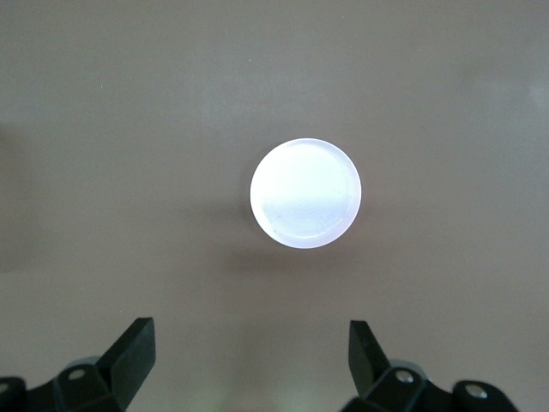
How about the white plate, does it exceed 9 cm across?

yes

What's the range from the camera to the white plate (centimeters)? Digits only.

56.6

